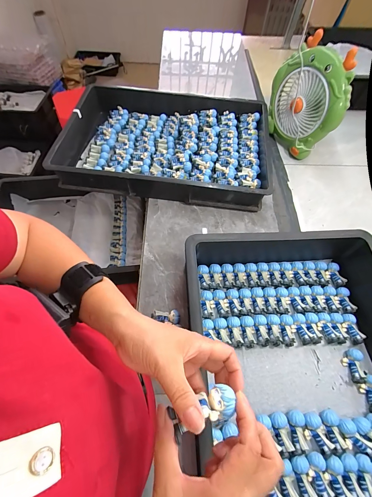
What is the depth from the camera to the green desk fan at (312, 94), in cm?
75.6
